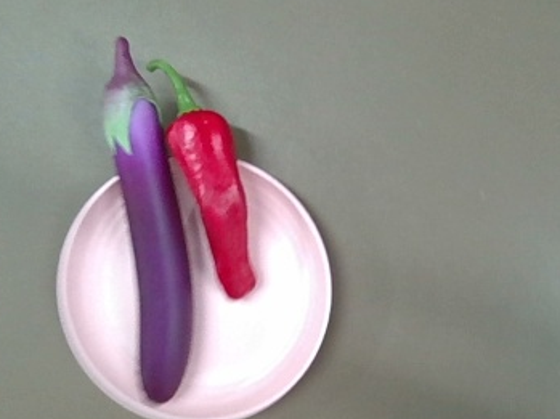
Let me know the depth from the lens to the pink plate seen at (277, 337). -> 0.458 meters.
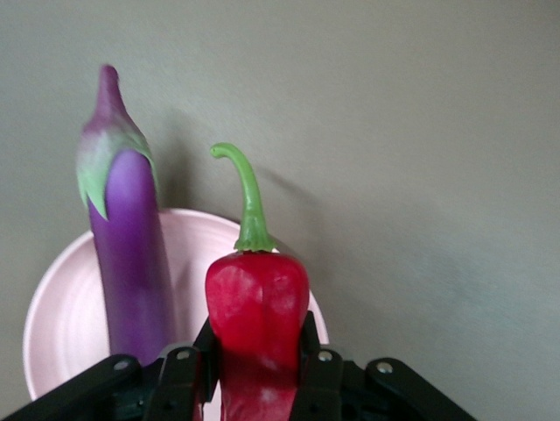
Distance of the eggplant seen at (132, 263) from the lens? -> 0.178 meters.
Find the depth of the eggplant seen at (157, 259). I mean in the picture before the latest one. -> 0.423 meters.
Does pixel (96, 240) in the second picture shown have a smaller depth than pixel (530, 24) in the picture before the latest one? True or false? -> True.
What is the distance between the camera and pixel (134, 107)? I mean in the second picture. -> 0.228 meters.
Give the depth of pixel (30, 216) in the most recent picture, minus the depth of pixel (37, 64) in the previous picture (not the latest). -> -0.249 meters.
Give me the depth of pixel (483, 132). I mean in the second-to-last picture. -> 0.453 meters.
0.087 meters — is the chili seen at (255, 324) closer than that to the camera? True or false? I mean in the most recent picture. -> False.
